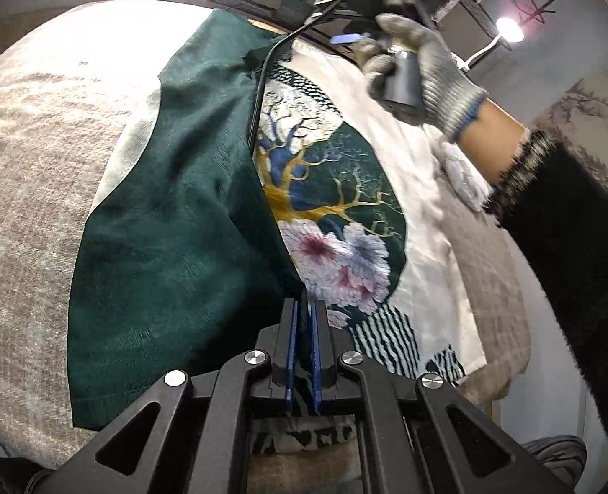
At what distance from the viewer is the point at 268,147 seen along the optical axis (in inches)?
8.04

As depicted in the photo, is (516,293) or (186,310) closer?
(186,310)

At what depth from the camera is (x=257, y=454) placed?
0.337 ft

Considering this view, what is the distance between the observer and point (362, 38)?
20.4 cm

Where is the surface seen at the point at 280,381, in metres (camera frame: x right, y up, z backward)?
(-0.007, -0.041, -0.071)

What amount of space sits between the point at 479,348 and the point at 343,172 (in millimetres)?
255

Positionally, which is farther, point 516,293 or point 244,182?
point 516,293

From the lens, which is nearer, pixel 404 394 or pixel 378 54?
pixel 404 394

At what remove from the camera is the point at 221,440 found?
1.73 inches

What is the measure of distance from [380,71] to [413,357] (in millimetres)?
258

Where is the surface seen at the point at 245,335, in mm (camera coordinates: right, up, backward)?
(-30, -46, -127)

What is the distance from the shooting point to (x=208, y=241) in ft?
0.468

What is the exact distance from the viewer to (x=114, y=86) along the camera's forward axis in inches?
5.93

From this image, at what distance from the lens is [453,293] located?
0.262 meters

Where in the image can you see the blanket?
(31, 187)

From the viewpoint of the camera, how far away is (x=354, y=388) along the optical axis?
6.9 cm

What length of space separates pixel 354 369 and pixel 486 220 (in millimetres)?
619

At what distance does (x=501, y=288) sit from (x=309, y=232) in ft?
1.396
